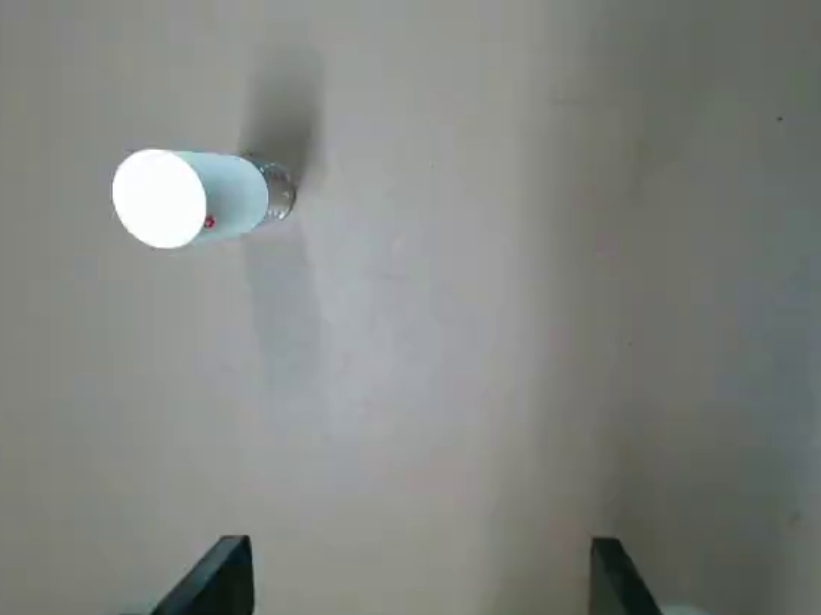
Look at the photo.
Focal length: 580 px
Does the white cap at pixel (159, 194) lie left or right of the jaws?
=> left
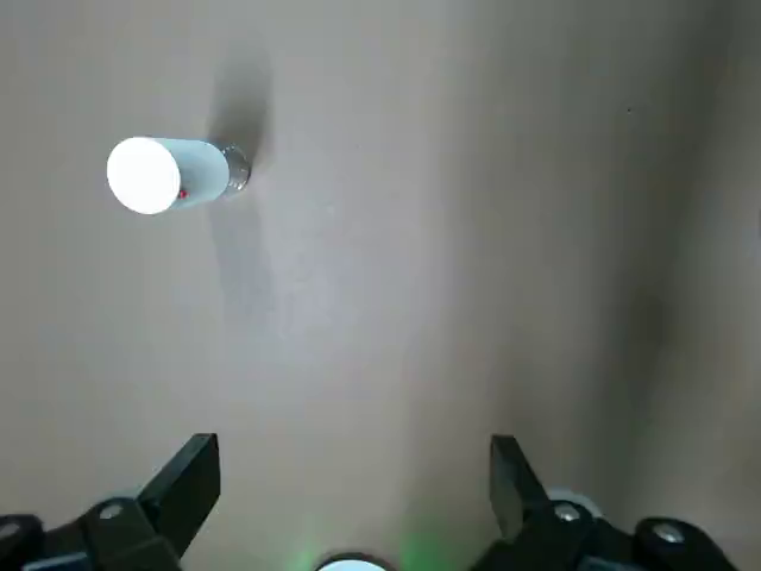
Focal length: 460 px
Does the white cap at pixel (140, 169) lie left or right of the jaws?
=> left
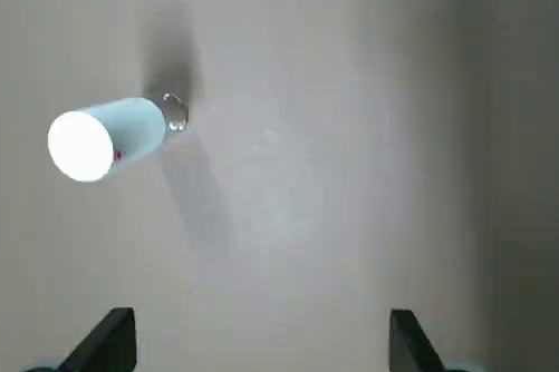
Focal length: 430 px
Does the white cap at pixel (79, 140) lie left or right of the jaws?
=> left
